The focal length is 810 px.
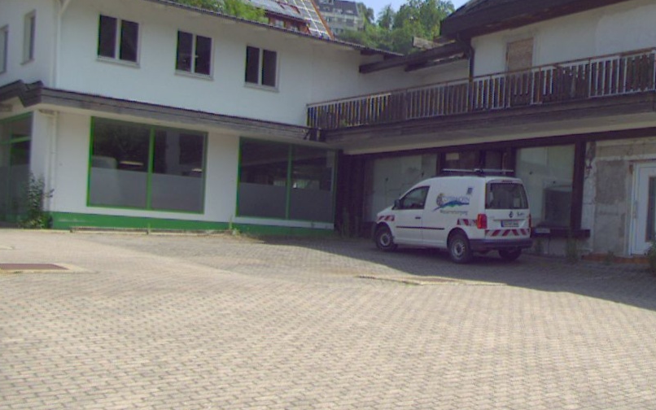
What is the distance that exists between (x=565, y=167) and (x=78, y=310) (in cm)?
1377

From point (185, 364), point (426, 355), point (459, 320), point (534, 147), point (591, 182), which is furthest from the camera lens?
point (534, 147)

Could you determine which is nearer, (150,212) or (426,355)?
(426,355)

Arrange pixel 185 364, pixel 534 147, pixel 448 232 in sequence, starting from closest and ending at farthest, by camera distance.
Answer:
pixel 185 364, pixel 448 232, pixel 534 147

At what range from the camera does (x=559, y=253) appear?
63.4 ft

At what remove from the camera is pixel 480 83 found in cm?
2219

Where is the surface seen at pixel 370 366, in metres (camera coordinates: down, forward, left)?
(1.35, 6.96, -0.38)

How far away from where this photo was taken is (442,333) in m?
8.53

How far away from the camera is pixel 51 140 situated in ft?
73.8

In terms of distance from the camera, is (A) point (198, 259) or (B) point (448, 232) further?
(B) point (448, 232)

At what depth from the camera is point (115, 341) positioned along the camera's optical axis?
24.2 ft

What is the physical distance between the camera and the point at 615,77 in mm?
16821

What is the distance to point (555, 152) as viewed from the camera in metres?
19.8

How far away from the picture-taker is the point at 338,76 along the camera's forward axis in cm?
2718

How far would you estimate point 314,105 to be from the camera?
1051 inches

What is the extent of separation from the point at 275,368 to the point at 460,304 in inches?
168

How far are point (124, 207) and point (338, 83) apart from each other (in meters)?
8.12

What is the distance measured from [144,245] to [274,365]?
12.6 meters

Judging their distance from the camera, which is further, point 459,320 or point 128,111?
point 128,111

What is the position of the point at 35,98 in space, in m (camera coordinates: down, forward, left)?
(-2.55, 21.49, 7.27)

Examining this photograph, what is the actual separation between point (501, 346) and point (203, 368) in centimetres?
313

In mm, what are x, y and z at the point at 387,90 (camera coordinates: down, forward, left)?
(-3803, 28146, -2092)

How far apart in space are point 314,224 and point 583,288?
43.0 feet
